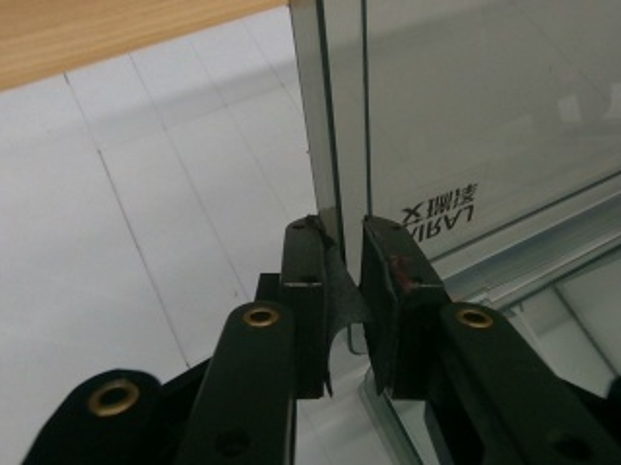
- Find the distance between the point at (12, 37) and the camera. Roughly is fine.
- 22cm
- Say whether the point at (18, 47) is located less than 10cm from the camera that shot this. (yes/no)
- no
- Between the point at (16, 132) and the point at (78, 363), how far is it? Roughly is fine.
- 11cm
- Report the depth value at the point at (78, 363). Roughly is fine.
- 15cm
